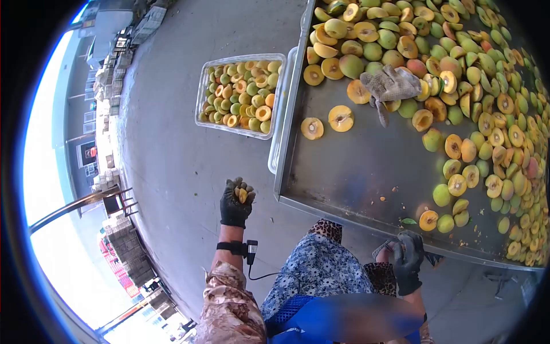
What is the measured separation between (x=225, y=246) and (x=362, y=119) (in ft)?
1.58

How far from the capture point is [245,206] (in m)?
0.48

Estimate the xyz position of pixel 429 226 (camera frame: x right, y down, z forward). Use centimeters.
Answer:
(38.9, 13.8, 36.9)

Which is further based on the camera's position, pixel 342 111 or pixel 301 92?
pixel 301 92

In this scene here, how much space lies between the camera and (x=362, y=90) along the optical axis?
377 mm

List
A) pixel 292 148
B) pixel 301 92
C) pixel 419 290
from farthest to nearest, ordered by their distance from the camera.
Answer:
pixel 292 148
pixel 301 92
pixel 419 290

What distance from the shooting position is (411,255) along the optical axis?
297 mm

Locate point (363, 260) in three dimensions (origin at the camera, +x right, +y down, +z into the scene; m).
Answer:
(0.427, 0.493, 0.908)

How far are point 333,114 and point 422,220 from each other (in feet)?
1.26

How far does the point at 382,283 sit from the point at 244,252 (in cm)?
61.4

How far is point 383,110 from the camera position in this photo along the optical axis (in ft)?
1.15

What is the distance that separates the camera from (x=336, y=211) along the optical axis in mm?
483

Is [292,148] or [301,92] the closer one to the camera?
[301,92]

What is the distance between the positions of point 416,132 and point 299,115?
1.085 feet

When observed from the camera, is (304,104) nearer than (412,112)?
No

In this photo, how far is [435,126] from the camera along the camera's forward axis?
326mm

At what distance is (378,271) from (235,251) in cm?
68.0

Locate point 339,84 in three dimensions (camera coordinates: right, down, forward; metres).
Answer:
(0.132, -0.259, 0.429)

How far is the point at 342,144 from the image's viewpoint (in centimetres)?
45.9

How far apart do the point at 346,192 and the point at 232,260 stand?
0.35m

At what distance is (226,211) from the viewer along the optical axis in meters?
0.44

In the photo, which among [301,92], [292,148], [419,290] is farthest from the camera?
[292,148]

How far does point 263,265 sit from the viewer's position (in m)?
1.25
